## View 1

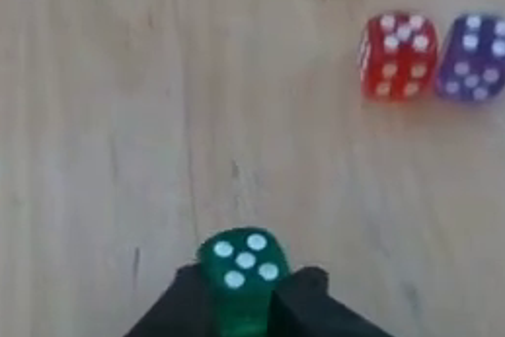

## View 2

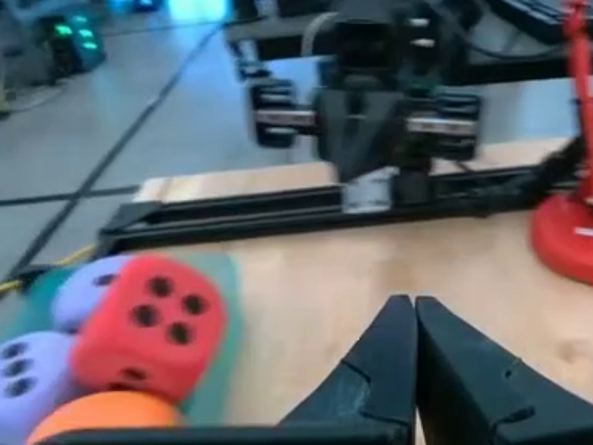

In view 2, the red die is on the left.
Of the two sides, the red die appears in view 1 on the right.
